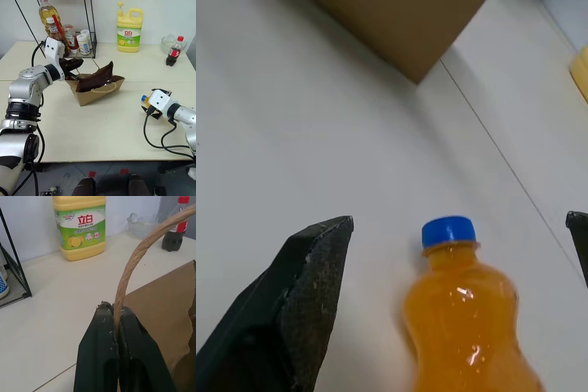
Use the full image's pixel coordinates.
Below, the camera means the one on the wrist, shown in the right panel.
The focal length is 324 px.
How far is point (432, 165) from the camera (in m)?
0.23
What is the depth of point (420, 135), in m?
0.24
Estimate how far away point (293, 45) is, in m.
0.21
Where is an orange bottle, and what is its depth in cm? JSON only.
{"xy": [464, 315], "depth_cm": 13.7}
